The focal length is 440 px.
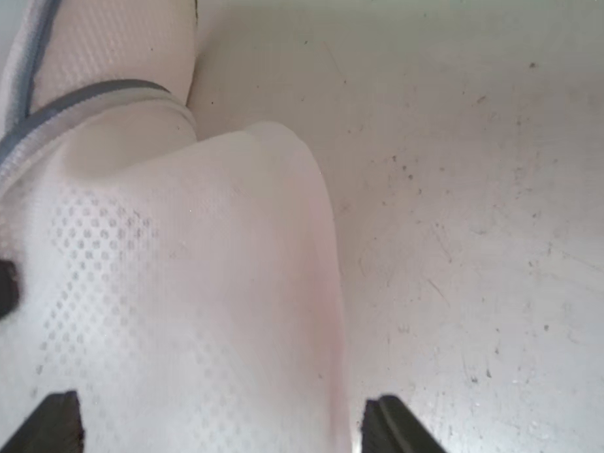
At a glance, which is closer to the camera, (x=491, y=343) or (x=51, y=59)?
(x=51, y=59)

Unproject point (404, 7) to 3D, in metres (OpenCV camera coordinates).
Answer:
(0.050, -0.103, 0.221)

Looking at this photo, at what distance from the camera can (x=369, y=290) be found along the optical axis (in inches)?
9.11

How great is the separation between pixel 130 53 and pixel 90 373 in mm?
127

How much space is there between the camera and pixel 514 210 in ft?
0.667

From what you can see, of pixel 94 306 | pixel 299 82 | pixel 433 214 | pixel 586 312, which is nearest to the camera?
pixel 94 306

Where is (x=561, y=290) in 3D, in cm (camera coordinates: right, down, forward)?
(10.0, 2.2, 19.7)

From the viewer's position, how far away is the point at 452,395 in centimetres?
21.6

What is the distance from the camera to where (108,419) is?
141mm

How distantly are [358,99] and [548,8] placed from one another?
8.6 cm

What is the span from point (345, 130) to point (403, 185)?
40mm

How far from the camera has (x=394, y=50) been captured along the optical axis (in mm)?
223

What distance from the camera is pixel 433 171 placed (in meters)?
0.217

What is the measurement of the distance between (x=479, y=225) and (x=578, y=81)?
0.066 metres

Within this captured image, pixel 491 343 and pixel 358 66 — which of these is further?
pixel 358 66

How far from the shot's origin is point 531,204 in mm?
200

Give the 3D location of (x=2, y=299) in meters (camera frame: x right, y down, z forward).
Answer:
(-0.098, 0.023, 0.133)

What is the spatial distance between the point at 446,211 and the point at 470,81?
0.185 ft

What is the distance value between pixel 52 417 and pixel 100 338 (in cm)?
5.7

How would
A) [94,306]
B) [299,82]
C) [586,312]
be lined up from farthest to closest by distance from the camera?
[299,82] → [586,312] → [94,306]

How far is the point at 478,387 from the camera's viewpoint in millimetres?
211

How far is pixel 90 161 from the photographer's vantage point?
0.470ft

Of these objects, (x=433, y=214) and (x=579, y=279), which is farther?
(x=433, y=214)
